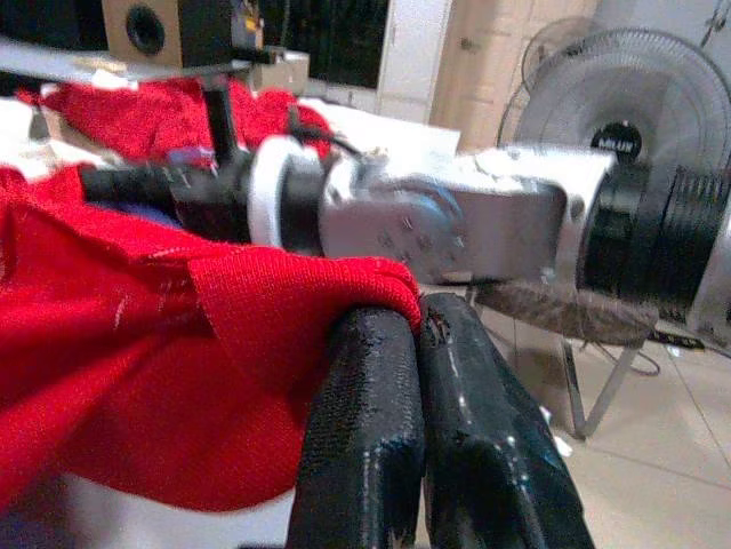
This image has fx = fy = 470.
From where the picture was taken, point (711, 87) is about 99.8 centimetres away.
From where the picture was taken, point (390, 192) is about 18.1 centimetres away.
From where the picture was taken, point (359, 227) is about 18.9 centimetres away.
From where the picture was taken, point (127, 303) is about 11.7 centimetres away.
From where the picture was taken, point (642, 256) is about 16.7 centimetres away.
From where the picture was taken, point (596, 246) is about 17.2 centimetres away.
